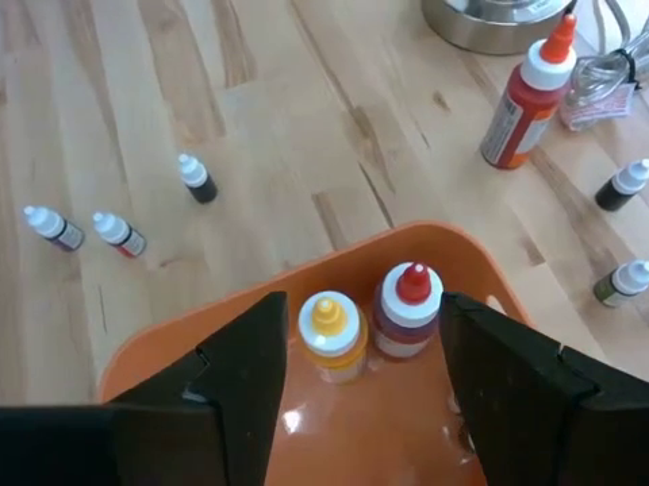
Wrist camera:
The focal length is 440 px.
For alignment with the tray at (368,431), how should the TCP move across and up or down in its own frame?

The gripper should go 0.4 inches right and 5.6 inches down.

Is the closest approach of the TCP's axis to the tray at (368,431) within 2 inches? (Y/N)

N.

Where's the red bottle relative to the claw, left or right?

That's right.

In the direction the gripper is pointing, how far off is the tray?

Roughly 4.3 inches ahead of the tips.

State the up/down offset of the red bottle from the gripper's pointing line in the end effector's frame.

Move 1.9 inches up.

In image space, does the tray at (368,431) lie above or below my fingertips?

The tray at (368,431) appears below the fingertips in the photo.

